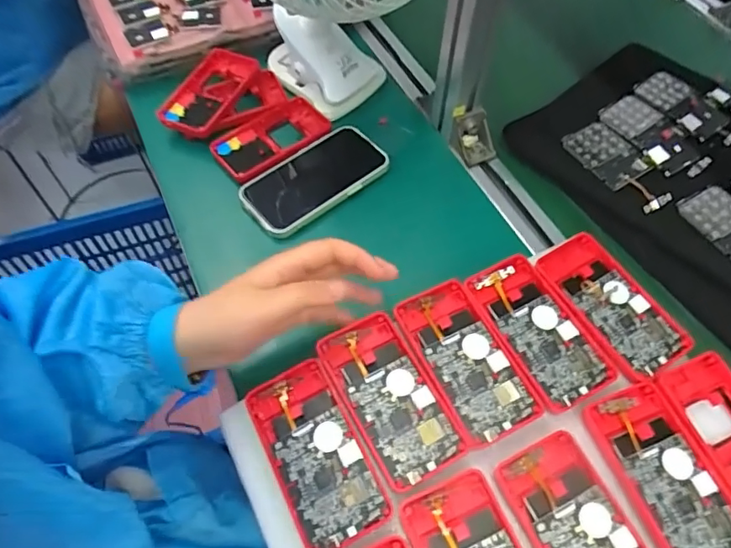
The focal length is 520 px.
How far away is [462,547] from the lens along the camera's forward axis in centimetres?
32.9

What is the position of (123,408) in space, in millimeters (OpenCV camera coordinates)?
(-160, 89, 346)

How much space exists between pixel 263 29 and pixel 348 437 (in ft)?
1.64

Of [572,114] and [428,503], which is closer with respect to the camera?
[428,503]

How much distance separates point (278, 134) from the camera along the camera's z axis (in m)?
0.59

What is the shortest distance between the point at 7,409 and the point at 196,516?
22.0cm

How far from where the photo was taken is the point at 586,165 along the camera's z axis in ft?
1.76

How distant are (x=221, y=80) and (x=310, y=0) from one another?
171 mm

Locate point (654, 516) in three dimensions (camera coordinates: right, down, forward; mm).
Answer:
(187, 157, 339)

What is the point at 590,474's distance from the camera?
35.1 cm

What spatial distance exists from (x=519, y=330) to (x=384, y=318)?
0.11m

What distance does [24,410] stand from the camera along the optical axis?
0.30 meters

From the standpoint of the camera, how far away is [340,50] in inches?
23.03

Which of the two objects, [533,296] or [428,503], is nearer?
[428,503]

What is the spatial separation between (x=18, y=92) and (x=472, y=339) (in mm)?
837

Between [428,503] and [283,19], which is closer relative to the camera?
[428,503]

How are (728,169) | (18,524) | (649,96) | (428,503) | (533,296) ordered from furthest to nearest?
1. (649,96)
2. (728,169)
3. (533,296)
4. (428,503)
5. (18,524)

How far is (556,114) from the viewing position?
23.76 inches

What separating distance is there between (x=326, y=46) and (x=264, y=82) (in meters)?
0.09

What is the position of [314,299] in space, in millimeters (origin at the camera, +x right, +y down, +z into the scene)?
(-34, 17, 347)

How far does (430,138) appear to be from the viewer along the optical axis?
58.2 centimetres

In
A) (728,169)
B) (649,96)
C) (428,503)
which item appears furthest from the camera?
(649,96)

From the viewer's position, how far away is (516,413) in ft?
1.23
